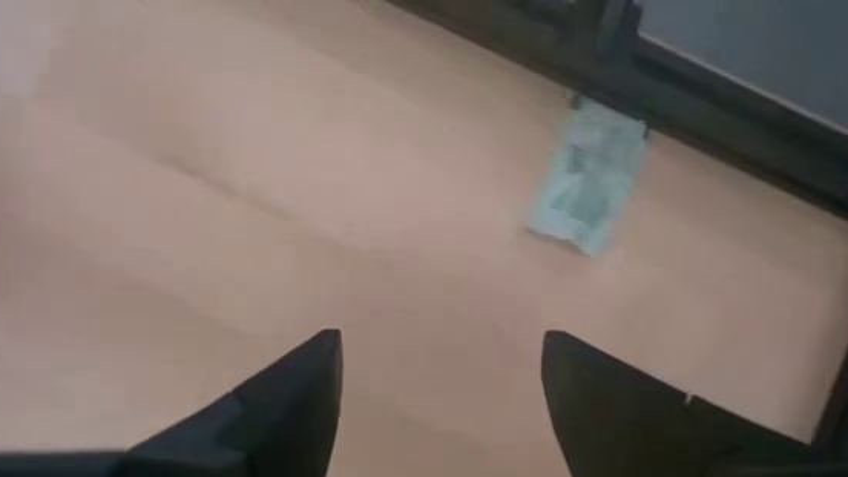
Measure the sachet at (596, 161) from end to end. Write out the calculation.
Actual span ≈ 5.8 cm
Opposite edges: (565, 241), (616, 111)
Span in pixels = √((616 − 565)² + (241 − 111)²) = 140 px
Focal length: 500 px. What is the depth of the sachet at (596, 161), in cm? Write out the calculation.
Depth = focal length × actual span ÷ span in pixels = 500 × 5.8 ÷ 140 = 20.7 cm
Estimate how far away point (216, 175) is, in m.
0.192
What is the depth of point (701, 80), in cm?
18.9
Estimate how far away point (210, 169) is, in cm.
19.2
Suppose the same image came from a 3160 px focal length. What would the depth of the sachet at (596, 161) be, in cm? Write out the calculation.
Depth = focal length × actual span ÷ span in pixels = 3160 × 5.8 ÷ 140 = 130.9 cm
